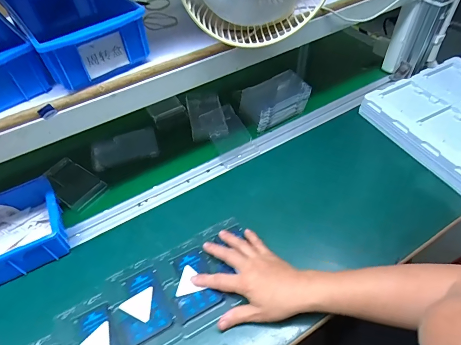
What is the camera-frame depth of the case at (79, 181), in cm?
59.4
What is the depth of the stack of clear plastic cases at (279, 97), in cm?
67.3
